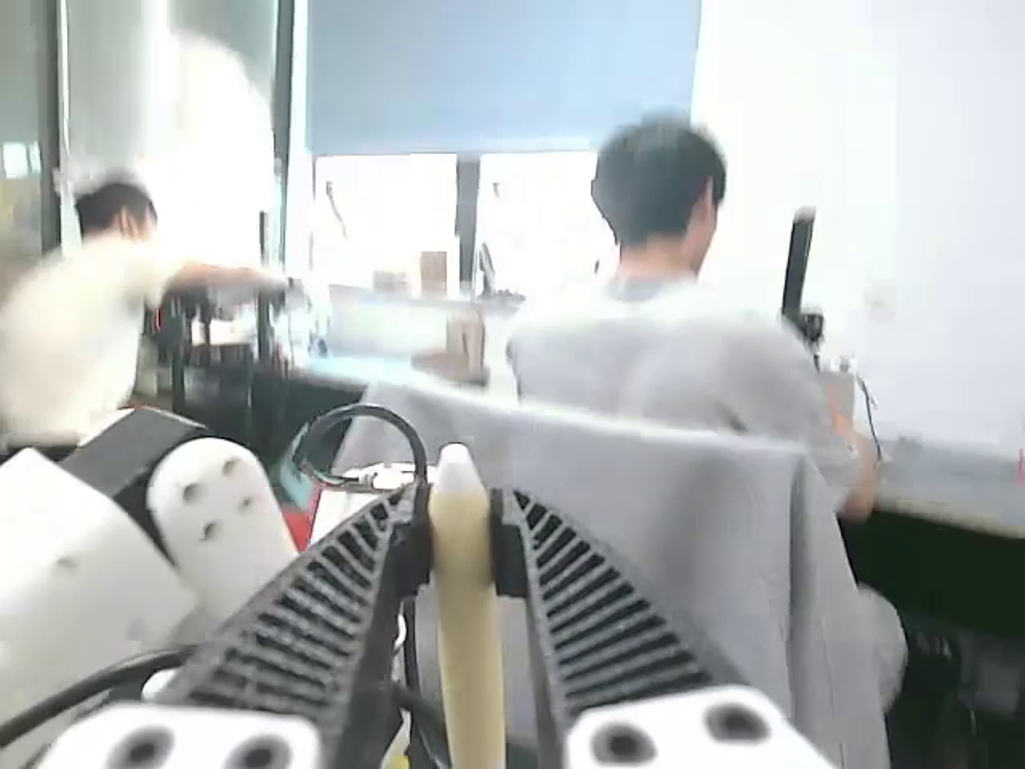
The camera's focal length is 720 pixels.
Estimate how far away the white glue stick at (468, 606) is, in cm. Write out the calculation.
Actual span: about 1.1 cm
Opposite edges: (439, 608), (496, 605)
Span in the image = sqrt((496 - 439)^2 + (608 - 605)^2) = 57 px
Depth = focal length * actual span / span in the image = 720 * 1.1 / 57 = 13.9 cm
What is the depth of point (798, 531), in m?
0.614
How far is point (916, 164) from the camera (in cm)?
207.2
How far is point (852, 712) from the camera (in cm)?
59.5
